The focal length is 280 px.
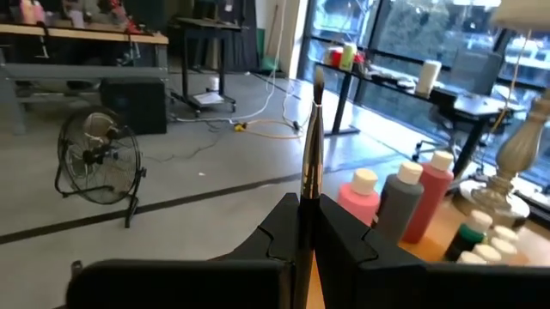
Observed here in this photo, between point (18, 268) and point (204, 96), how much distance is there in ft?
7.95

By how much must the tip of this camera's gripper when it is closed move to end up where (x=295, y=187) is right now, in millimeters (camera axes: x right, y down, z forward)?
(124, 211, 2013)

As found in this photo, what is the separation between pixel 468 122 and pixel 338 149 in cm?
115.3

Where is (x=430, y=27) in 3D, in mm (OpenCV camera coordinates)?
(1857, -1578, 3356)

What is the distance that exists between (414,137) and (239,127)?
7.103 ft

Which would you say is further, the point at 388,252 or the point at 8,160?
the point at 8,160

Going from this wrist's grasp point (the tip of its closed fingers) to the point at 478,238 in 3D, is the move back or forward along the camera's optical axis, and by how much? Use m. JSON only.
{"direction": "forward", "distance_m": 0.275}

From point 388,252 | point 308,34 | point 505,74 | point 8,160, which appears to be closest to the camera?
point 388,252

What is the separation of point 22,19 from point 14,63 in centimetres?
33.4

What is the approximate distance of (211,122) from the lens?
3.04 metres

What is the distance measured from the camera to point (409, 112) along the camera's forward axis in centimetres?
369.3

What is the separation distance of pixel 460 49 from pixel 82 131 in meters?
3.17

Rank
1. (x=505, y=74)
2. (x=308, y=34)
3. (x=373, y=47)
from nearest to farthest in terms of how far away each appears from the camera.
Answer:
1. (x=505, y=74)
2. (x=373, y=47)
3. (x=308, y=34)

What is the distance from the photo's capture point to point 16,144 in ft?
6.97

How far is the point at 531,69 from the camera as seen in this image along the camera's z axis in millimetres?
2684

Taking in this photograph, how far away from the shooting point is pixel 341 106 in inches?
120.86

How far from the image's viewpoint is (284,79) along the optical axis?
17.179 ft

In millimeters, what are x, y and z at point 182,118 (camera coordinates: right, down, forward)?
(-1015, -412, 2970)

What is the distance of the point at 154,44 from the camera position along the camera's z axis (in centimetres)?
249.7

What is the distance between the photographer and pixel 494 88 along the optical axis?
2.74 meters

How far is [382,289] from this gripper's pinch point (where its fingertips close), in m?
0.06

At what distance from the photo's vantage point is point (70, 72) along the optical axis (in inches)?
87.83

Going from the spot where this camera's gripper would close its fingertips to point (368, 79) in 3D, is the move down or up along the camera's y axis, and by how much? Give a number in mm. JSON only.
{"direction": "up", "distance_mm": 660}

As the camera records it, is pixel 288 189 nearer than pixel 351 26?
Yes

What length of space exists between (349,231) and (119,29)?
2871 millimetres

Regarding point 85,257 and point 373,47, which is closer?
point 85,257

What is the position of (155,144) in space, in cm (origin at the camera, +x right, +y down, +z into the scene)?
(-106.2, -11.1, 242.2)
